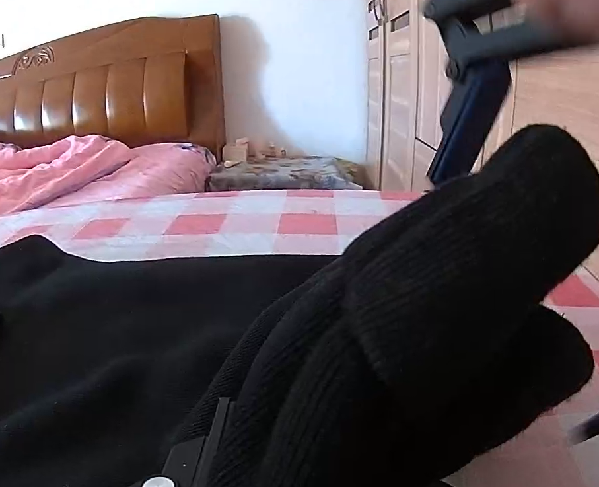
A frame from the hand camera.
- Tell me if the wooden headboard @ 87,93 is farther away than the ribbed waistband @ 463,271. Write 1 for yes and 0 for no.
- 1
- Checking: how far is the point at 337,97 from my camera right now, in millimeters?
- About 1715 millimeters
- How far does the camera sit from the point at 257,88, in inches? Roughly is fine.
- About 67 inches
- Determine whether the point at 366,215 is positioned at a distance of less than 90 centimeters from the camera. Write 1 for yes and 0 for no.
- 1
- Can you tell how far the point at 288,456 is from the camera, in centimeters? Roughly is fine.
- About 6 centimeters
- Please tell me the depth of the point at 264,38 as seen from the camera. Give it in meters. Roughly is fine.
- About 1.62 meters
